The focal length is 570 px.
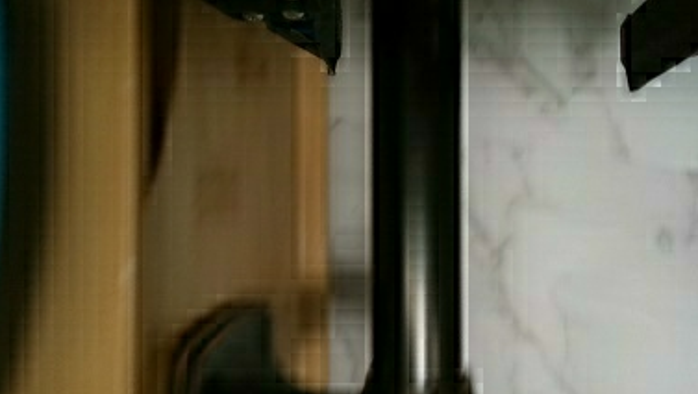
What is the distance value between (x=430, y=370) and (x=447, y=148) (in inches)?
1.94

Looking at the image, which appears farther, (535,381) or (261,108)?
(535,381)

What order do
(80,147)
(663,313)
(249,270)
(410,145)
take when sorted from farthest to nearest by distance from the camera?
(663,313) > (249,270) > (410,145) > (80,147)

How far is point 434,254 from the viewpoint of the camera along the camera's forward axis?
0.13 metres

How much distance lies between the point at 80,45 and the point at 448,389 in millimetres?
101

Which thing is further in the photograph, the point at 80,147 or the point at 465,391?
the point at 465,391

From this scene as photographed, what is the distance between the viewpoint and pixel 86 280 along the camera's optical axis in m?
0.10

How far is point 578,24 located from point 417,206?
4.70 inches

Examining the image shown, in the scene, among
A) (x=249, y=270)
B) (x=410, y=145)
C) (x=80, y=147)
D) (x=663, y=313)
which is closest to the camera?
(x=80, y=147)

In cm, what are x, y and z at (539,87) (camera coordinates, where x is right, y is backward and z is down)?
(6.9, -20.6, -4.0)

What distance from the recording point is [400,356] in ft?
0.42

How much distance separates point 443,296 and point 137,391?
6.4cm

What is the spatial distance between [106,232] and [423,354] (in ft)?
0.23

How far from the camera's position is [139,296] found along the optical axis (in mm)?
107

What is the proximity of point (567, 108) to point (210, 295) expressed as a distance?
141mm

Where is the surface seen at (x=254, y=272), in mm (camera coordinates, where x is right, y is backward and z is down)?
(-28, -169, 22)

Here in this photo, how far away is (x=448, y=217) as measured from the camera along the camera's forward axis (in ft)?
0.42

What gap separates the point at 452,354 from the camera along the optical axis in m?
0.13

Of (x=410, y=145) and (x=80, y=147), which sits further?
(x=410, y=145)

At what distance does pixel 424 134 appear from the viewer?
0.13 metres

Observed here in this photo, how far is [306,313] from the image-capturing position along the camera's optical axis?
21.4 cm

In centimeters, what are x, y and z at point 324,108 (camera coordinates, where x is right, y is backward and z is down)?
(-0.9, -22.3, -3.5)

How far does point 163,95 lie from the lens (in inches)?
4.58
